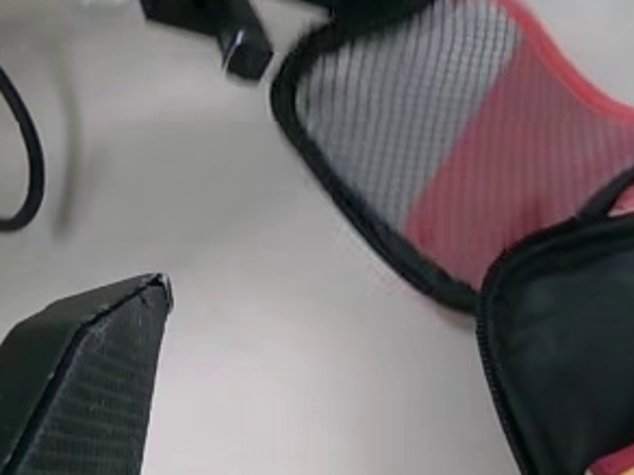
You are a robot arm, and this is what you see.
Measured from the camera, the farther of the spot at (530, 398) and the spot at (31, 272) is the spot at (31, 272).
The distance from the spot at (530, 398) to the spot at (515, 79) is 5.8in.
The range from the camera to the spot at (496, 348) is 10.0in.
